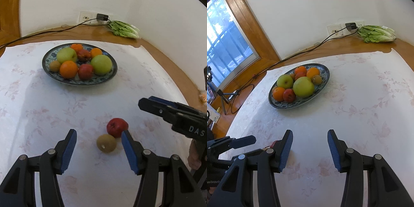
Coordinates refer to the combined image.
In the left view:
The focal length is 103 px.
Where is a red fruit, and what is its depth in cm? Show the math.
Pixel: (117, 127)
Edges: (109, 134), (123, 119)
Size in the image = √((123 − 109)² + (134 − 119)²) = 21 px
True size ≈ 2.9 cm
Depth = focal length × true size / size in the image = 103 × 2.9 / 21 = 14.2 cm
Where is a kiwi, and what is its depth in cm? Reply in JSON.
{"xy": [106, 143], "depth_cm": 12.5}
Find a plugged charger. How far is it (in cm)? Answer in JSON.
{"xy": [102, 17], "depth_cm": 43.7}
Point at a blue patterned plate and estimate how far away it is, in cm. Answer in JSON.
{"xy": [47, 68], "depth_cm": 18.3}
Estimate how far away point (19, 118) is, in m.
0.131
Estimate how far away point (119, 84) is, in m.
0.227
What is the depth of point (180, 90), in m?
0.319
